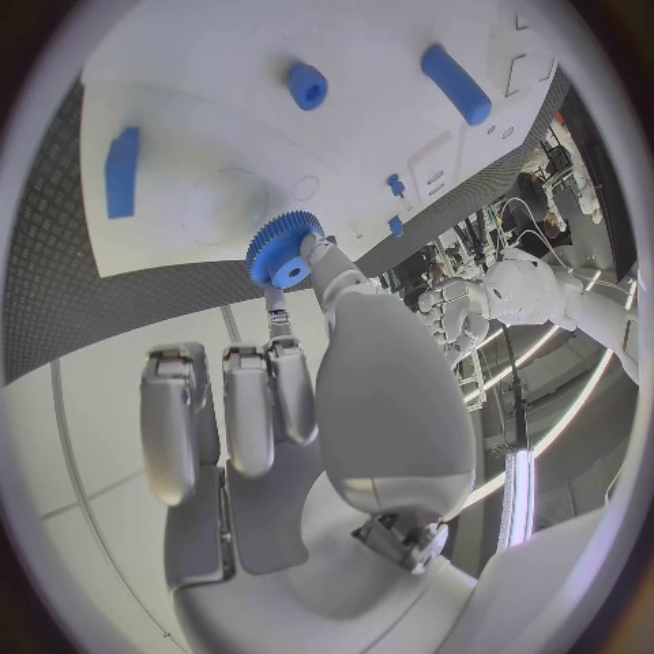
Which one is less deep in the scene, pixel [179, 198] or pixel [417, 161]?

pixel [179, 198]

Find the depth of pixel [337, 169]. I need it in cm.

12.7 cm

What is the depth value of pixel [180, 230] in cm?

10.0 cm

